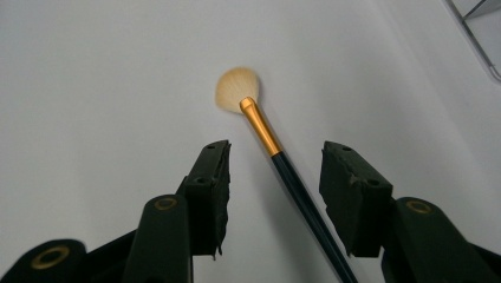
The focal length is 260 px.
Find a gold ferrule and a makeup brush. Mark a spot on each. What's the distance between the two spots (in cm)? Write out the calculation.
Gold ferrule: at (249, 109), depth ≈ 14.0 cm
Makeup brush: at (236, 89), depth ≈ 14.1 cm
Gap in the image plane ≈ 1.3 cm
Depth gap = 14.1 - 14.0 = 0.1 cm
Straight-line distance = √(gap in the image plane² + depth gap²) = √(1.3² + 0.1²) = 1.3 cm
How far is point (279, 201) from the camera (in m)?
0.135
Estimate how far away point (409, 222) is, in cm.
6.1
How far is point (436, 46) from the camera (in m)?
0.144
